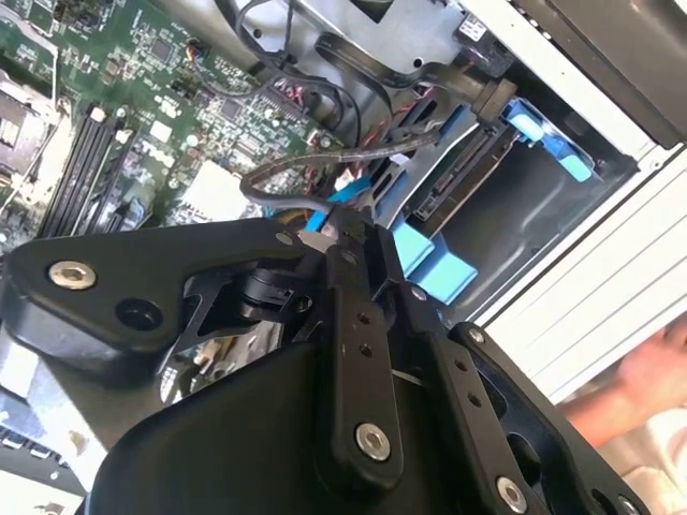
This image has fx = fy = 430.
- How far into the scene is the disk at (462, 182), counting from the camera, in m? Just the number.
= 0.20
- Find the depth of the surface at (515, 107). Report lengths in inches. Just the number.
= 7
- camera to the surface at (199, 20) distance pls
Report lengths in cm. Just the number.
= 29
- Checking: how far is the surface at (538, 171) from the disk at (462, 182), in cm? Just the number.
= 8
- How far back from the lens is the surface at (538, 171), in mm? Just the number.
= 255
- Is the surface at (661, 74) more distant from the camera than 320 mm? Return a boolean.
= False
